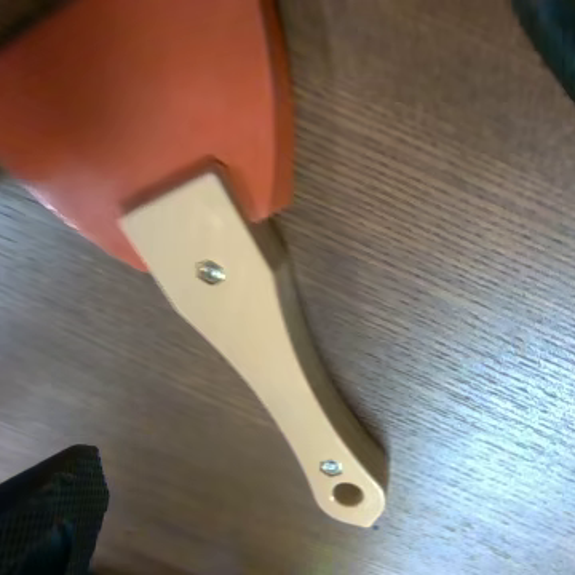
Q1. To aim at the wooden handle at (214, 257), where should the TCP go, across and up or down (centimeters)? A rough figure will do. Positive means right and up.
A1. [-4, 2]

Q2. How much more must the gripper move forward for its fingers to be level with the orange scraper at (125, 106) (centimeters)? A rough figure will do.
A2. 7

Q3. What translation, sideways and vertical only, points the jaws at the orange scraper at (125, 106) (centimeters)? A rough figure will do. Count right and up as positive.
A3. [-6, 6]

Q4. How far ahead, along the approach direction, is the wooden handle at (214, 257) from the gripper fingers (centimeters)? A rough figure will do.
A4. 6

